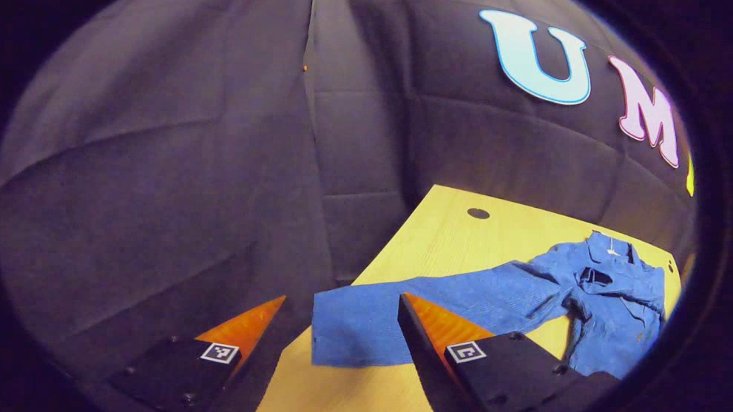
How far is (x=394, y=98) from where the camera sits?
2.040 feet

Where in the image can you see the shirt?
(610, 292)

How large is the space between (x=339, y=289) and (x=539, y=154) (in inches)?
23.61

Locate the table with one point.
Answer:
[447,241]

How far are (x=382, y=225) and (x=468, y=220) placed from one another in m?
0.389

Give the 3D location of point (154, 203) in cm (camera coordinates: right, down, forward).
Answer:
(-40.1, -1.1, 31.6)

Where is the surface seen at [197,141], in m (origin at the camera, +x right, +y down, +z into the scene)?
(-0.337, -0.154, 0.372)

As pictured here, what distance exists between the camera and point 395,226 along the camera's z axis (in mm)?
836

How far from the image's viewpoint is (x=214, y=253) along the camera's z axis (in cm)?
44.3

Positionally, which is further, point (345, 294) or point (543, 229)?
point (543, 229)

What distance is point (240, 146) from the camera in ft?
1.523

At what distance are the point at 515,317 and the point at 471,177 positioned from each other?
49.9 cm

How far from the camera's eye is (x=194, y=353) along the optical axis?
5.4 cm

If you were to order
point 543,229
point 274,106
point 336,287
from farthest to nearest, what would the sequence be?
point 336,287 → point 274,106 → point 543,229

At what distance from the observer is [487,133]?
54.0 centimetres

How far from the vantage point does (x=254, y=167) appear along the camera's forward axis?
50.7 cm

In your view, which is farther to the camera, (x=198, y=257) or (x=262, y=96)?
(x=262, y=96)

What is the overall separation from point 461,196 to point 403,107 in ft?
1.078

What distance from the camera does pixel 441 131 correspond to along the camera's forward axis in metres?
0.607
